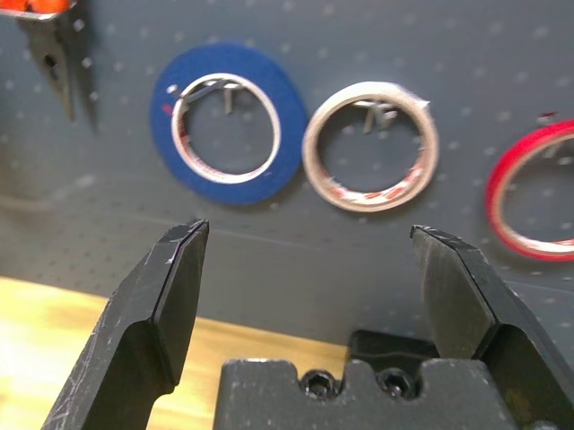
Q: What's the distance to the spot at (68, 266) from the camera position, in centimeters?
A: The depth is 38.4 centimeters.
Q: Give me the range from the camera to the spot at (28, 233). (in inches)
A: Close to 14.5 inches.
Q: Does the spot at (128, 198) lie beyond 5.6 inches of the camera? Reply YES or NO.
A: YES
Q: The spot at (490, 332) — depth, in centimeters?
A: It's roughly 8.0 centimeters from the lens.
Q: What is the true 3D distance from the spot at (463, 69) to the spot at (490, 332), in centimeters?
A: That's roughly 19.1 centimeters.
